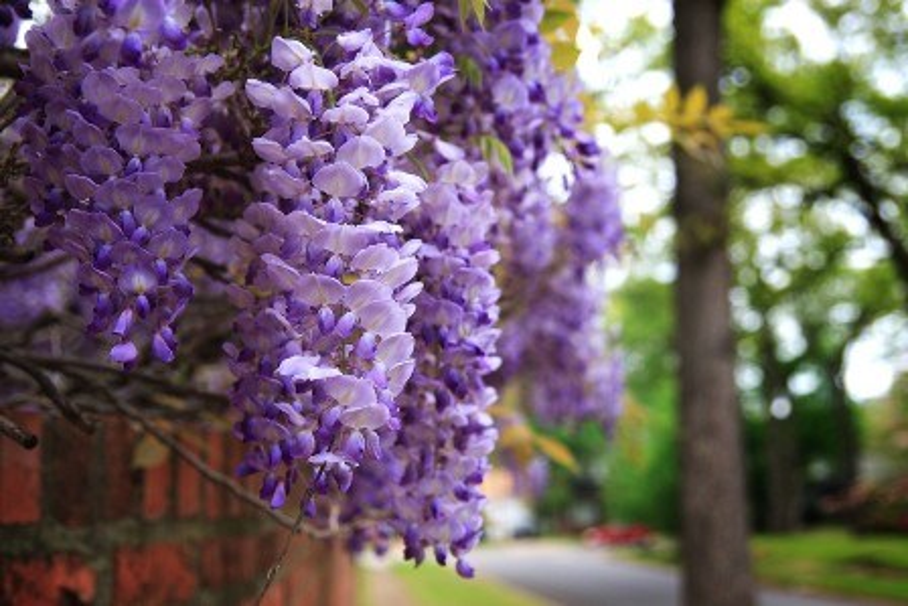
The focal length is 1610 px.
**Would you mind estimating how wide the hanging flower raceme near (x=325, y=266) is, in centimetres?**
8.7 cm

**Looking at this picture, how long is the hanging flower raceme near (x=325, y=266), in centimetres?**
24.3 cm

